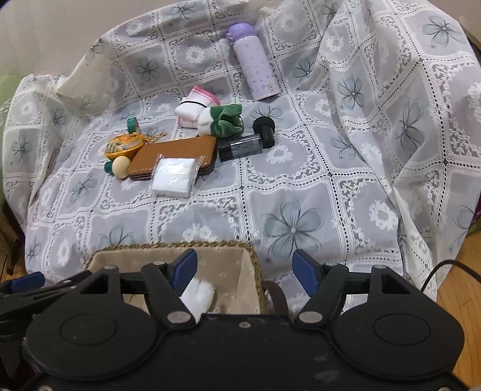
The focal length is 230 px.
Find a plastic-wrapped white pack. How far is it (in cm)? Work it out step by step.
Location: (174, 175)
Edges: (174, 197), (176, 157)
Span in pixels = √((176 − 174)² + (197 − 157)²) = 40 px
True span ≈ 5.5 cm
Distance from the camera = focal length × true span / span in pixels = 230 × 5.5 / 40 = 31.6 cm
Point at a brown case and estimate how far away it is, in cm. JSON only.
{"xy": [196, 147], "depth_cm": 34.8}
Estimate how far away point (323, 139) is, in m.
0.335
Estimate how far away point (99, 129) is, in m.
0.477
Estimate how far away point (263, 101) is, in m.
0.456
